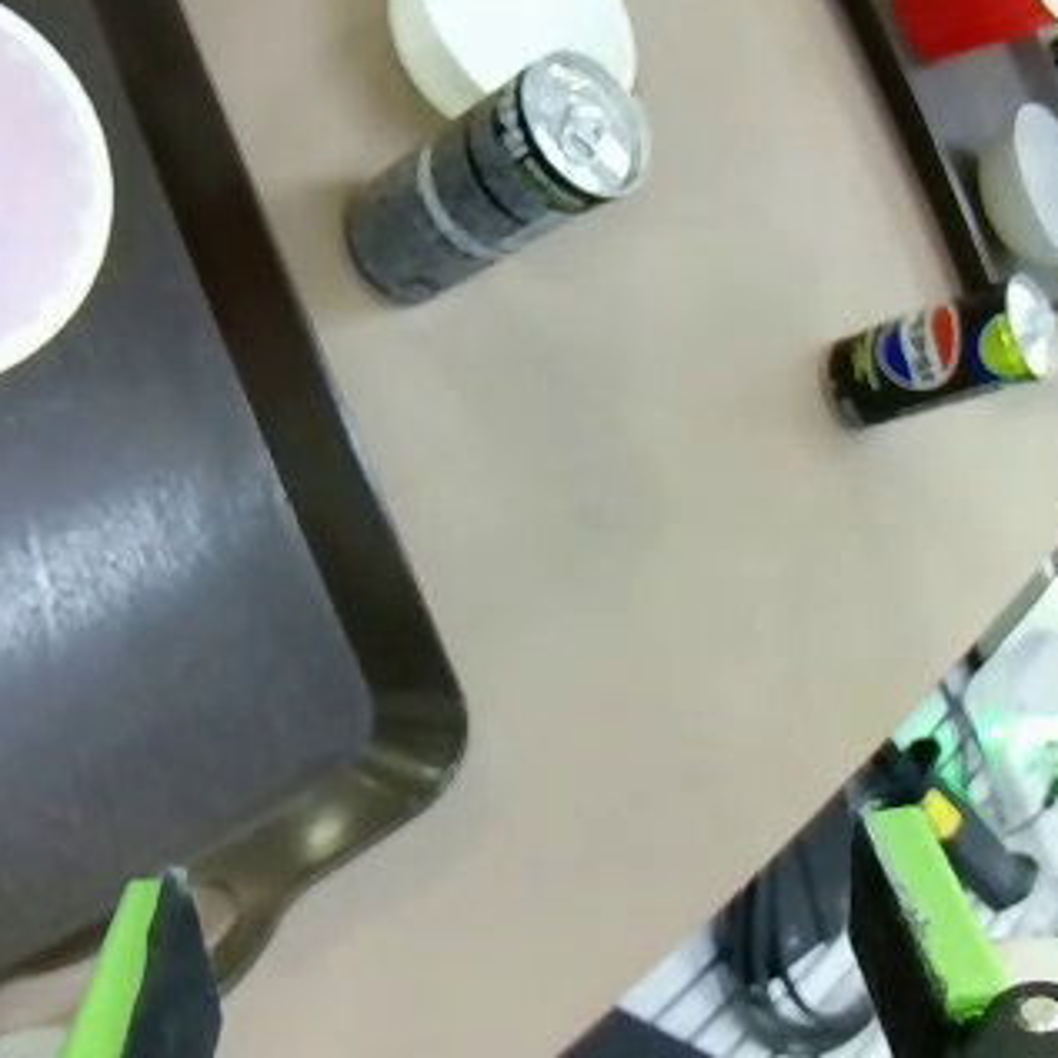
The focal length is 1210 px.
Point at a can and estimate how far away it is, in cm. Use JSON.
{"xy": [552, 148], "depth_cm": 36.2}
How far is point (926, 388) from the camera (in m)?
0.573
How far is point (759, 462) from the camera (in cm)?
56.7
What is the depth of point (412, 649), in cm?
39.5
